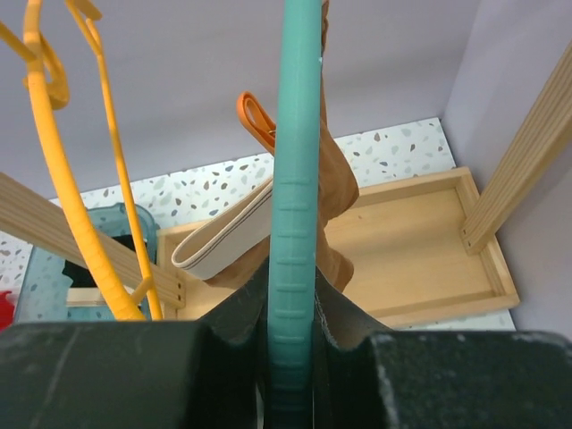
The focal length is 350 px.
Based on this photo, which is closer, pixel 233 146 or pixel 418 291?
pixel 418 291

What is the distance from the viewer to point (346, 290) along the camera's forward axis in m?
0.602

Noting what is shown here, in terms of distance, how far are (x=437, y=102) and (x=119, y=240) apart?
66.4 centimetres

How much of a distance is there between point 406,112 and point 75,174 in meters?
0.693

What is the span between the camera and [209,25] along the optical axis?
46.9cm

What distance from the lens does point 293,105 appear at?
82 millimetres

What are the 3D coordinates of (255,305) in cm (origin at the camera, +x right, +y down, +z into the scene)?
(-1.0, 2.2, 9.0)

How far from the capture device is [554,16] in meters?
0.356

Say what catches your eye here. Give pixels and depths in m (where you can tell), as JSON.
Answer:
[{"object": "orange clip", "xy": [255, 116], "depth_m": 0.162}, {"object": "pale band", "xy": [228, 234]}, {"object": "teal hanger bar", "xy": [295, 179]}, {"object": "brown cloth", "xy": [338, 192]}]

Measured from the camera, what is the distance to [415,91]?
635mm

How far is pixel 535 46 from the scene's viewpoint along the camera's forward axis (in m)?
0.391

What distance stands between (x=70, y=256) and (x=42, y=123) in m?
0.262

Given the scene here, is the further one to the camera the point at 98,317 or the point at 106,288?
the point at 98,317

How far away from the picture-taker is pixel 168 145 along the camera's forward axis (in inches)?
27.03

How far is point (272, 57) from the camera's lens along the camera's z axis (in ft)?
1.739

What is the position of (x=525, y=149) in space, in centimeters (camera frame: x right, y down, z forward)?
(24.4, -7.3, 36.4)

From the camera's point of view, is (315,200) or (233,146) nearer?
(315,200)

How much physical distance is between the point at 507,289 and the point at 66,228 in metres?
0.590
